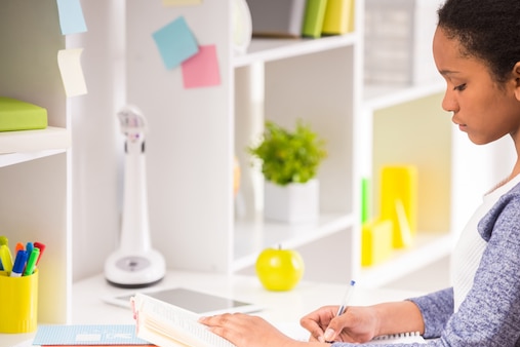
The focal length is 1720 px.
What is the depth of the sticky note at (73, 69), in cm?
273.9
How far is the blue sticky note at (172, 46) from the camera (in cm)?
324.0
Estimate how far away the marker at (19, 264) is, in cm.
274.4
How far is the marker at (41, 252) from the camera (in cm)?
278.0
